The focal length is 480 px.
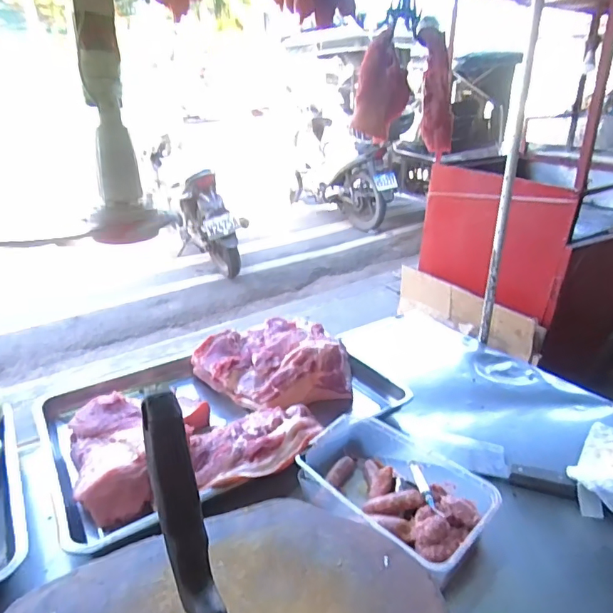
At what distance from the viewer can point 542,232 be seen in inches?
66.59

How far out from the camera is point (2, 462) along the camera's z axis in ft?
2.349

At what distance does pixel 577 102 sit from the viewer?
6.113ft

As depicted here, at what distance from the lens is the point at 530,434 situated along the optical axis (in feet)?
2.718

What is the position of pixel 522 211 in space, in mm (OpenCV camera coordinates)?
(783, -346, 1739)

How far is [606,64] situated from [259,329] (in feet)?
3.694

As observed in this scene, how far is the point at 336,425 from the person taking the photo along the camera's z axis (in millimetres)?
737

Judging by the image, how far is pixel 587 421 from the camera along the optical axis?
2.847ft

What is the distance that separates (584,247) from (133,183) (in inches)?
70.32

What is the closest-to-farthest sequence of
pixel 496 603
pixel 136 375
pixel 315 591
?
1. pixel 315 591
2. pixel 496 603
3. pixel 136 375

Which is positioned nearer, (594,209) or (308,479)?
(308,479)

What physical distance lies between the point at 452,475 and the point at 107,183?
574 millimetres

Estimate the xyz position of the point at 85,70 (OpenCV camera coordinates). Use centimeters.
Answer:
(-23.5, -25.0, 50.9)

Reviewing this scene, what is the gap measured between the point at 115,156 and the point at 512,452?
715 mm

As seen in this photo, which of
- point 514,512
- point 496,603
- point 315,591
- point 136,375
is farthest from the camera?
point 136,375

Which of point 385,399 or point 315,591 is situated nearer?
point 315,591

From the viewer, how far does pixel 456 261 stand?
2.015 metres

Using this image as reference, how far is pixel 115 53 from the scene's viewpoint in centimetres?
52.4

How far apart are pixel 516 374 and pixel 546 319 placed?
36.90 inches

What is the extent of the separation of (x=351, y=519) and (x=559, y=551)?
294 millimetres

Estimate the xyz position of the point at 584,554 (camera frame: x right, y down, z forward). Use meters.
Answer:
(0.365, 0.325, 0.628)

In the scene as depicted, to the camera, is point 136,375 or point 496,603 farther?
point 136,375

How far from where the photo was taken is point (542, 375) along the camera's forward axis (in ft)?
3.305
